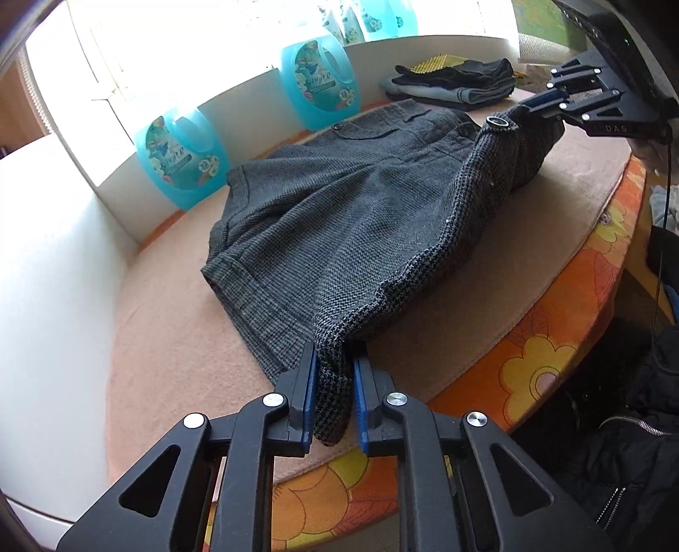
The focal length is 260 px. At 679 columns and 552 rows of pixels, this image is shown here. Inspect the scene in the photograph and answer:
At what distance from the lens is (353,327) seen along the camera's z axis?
11.6 cm

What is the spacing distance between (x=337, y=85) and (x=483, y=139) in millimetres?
475

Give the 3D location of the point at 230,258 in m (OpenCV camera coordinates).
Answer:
(-0.103, -0.023, 0.245)

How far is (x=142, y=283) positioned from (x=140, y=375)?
8.00 inches

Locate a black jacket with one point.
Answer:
(628, 446)

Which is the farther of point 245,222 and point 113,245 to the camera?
point 113,245

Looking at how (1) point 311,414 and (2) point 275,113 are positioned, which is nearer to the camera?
(1) point 311,414

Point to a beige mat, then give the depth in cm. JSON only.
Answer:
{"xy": [170, 323], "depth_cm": 26.6}

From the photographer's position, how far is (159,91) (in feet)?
1.066

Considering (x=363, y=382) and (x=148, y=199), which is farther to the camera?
(x=148, y=199)

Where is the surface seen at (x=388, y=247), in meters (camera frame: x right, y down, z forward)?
(0.041, -0.026, 0.194)

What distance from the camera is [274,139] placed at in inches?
21.75

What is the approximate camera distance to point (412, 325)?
0.174 metres

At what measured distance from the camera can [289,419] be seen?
0.242 ft

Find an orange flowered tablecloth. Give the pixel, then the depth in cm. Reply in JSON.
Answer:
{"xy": [552, 340], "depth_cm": 12.9}

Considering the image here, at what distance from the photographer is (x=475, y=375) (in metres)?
0.139

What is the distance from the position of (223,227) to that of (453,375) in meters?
0.281

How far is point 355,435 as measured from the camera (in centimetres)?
14.1

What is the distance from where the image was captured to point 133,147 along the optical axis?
1.319 ft

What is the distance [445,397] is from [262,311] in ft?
0.515
